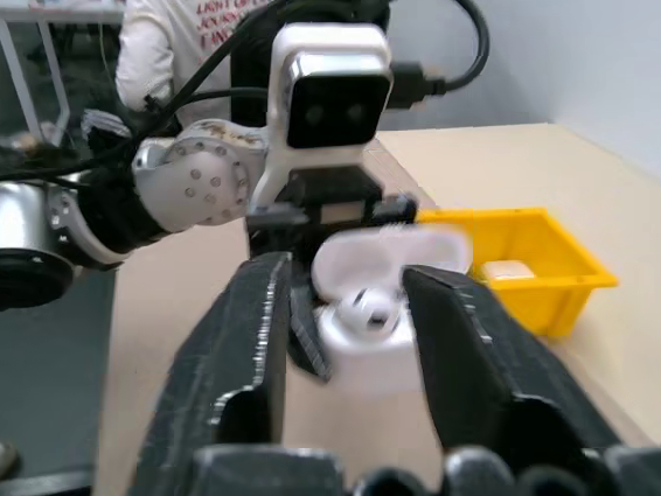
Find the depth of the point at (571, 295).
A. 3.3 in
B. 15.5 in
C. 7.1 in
B.
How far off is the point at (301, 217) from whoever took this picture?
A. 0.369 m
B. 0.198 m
B.
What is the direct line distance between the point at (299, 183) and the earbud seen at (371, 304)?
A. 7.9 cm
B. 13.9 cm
A.
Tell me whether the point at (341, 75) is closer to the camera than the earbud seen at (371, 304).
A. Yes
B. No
B.
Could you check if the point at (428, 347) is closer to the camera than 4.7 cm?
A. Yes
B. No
B.
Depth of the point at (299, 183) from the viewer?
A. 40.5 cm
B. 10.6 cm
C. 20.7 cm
C.
